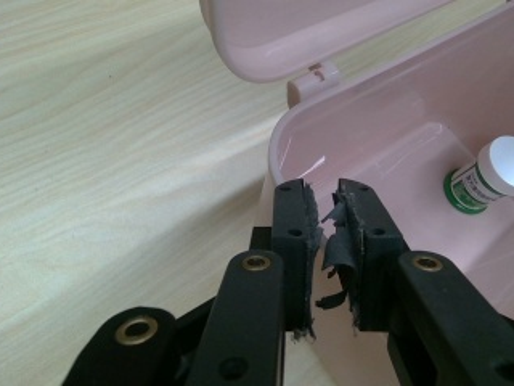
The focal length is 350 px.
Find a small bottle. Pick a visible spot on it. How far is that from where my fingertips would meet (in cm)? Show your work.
Where the fingertips would meet: pixel (321, 216), depth ≈ 11.4 cm
Small bottle: pixel (503, 172), depth ≈ 22.7 cm
Forward = object depth − fingertip depth = 22.7 − 11.4 = 11.3 cm
Right of the fingertips ≈ 12.9 cm
Down from the fingertips ≈ -2.1 cm
Total distance = √(forward² + right² + down²) = √(11.3² + 12.9² + (-2.1)²) = 17.3 cm
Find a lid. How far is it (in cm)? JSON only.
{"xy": [270, 47], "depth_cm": 12.5}
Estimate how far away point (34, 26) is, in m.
0.26
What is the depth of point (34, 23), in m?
0.26
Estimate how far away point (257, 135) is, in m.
0.27
